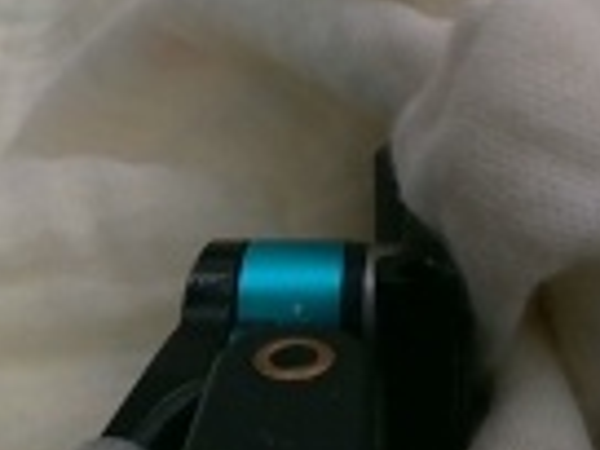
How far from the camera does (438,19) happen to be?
4.20 inches

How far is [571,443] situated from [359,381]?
0.027 meters

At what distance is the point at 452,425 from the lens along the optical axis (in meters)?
0.089

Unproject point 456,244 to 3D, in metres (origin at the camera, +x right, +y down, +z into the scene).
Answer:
(0.015, 0.002, 0.087)

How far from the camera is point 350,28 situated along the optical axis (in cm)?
11.2

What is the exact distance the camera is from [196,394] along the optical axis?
0.263ft

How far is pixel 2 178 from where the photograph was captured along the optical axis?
5.99 inches

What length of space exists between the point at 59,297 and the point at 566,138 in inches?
3.27

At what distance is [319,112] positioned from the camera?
0.423 ft

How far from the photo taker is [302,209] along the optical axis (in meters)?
0.141

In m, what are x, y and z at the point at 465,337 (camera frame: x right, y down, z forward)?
(0.016, 0.010, 0.088)

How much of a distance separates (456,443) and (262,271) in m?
0.024

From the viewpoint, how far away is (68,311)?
0.458ft

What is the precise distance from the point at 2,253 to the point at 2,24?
6.5cm

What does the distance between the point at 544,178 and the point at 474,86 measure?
11 millimetres

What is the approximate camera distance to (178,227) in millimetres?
145

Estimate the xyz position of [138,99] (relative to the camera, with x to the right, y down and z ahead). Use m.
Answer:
(-0.025, -0.020, 0.156)

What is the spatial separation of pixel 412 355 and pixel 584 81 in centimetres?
2.9
